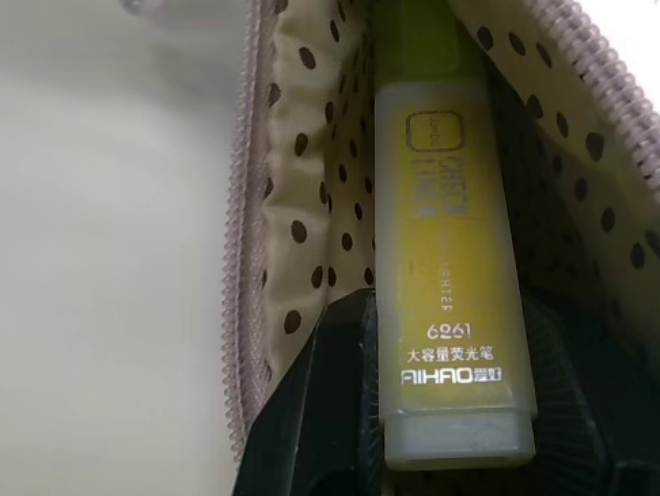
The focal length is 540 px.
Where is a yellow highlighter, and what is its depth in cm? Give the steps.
Location: (447, 249)
Endpoints: (375, 230), (508, 223)
Apparent size = sqrt((508 - 375)^2 + (230 - 223)^2) = 133 px
Real size: about 2.3 cm
Depth = focal length * real size / apparent size = 540 * 2.3 / 133 = 9.3 cm
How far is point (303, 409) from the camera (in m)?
0.065
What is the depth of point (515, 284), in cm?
8.6
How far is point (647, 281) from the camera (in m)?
0.068
